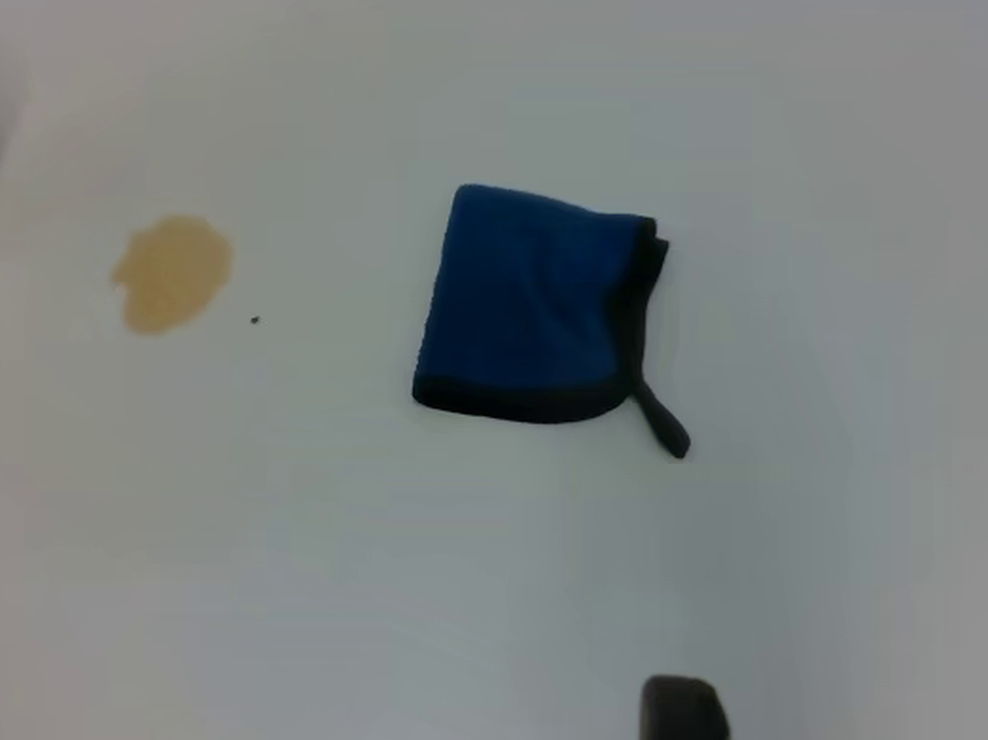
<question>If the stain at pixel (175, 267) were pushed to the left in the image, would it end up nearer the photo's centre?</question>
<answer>no</answer>
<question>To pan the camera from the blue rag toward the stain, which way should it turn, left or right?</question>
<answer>left</answer>
